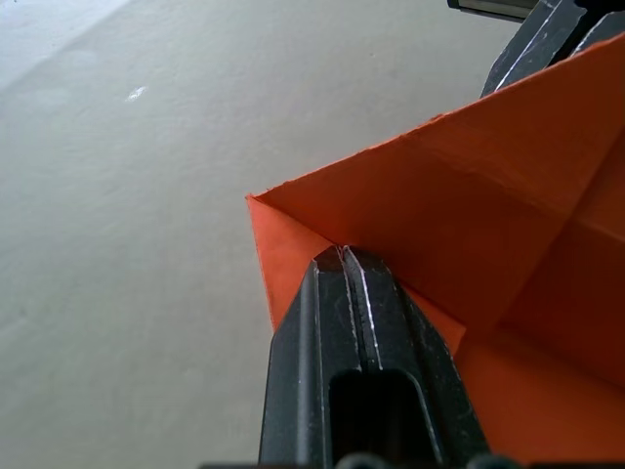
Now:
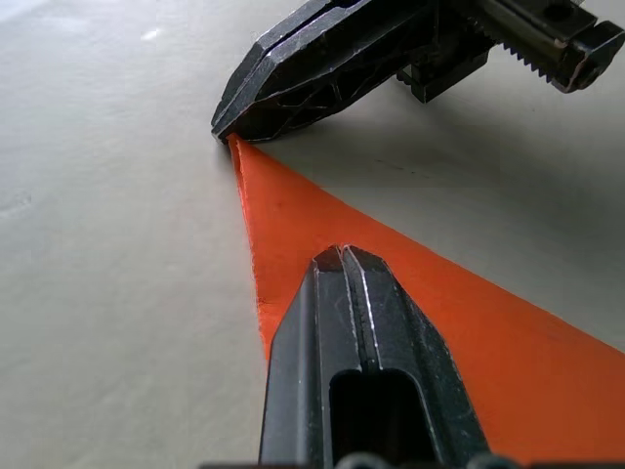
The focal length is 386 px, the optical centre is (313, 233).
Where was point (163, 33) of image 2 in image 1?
[151, 90]
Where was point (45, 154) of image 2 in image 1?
[36, 255]
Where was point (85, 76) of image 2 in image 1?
[72, 153]
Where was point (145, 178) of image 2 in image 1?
[152, 268]
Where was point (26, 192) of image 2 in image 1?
[19, 306]
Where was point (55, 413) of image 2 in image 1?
out of view
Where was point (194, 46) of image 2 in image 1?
[186, 100]
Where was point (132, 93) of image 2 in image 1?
[125, 165]
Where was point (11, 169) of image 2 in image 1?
out of view
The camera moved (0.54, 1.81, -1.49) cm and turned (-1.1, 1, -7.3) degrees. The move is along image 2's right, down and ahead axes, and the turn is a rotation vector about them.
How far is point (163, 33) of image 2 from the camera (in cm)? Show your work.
Match in image 1: (151, 90)
Lens distortion: small
With the camera's turn undone = (151, 90) rotated by (1.1, -1, 7.3) degrees = (162, 60)
Parallax in y = 60 - 33 = 27 px
Pixels from centre = 60 - 233 = -173 px
Depth = (focal length * move down - pixels from centre * move ahead) / parallax = (386 * 1.81 - (-173) * (-1.49)) / 27 = (698.66 - 257.77) / 27 = 440.89 / 27 = 16.3 cm
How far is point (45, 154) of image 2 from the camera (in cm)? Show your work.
Match in image 1: (36, 255)
Lens distortion: small
With the camera's turn undone = (36, 255) rotated by (1.1, -1, 7.3) degrees = (26, 212)
Parallax in y = 212 - 154 = 58 px
Pixels from centre = 212 - 233 = -21 px
Depth = (focal length * move down - pixels from centre * move ahead) / parallax = (386 * 1.81 - (-21) * (-1.49)) / 58 = (698.66 - 31.29) / 58 = 667.37 / 58 = 11.5 cm
